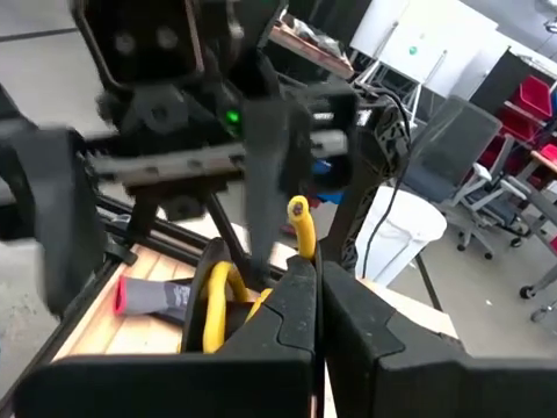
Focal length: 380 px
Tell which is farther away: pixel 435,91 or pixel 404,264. pixel 435,91
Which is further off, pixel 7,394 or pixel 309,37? pixel 309,37
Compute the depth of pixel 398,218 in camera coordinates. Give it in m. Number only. 1.81
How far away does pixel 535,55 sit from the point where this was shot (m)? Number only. 4.59
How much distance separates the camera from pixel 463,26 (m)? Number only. 4.35
